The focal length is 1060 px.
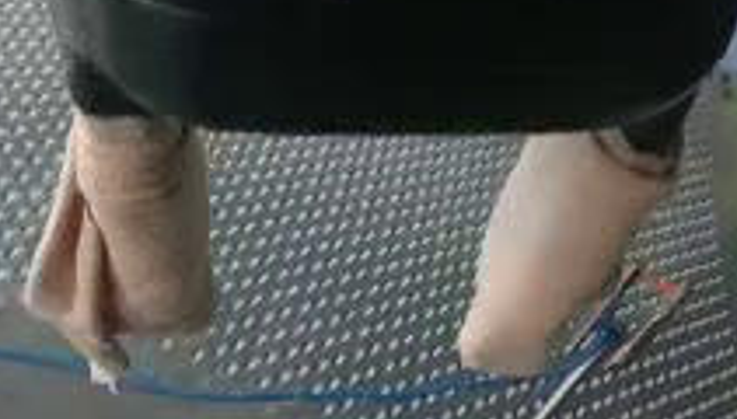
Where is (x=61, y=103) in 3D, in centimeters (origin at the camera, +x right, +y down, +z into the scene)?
(-20.6, -7.2, 70.1)

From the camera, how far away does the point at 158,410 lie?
1.814ft

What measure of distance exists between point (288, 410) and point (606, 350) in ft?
0.571

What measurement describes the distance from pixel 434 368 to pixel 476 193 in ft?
0.640

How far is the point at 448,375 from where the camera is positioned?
2.158ft

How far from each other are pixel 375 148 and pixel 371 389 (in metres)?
0.235

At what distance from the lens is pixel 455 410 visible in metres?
0.639

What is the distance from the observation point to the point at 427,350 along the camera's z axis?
0.666m

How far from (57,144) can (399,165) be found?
0.258 meters

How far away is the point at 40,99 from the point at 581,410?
40.6 cm

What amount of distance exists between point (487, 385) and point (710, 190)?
15.20 inches

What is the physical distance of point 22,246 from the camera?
0.596 metres

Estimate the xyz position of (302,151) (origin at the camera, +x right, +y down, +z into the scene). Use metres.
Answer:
(-0.048, -0.042, 0.763)

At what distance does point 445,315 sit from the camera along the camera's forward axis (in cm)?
69.6

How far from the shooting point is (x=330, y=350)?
0.633 m

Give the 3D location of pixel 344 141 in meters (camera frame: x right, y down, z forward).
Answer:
(-0.018, -0.051, 0.793)

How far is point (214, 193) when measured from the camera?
69.5 cm

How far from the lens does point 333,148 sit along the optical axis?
783mm
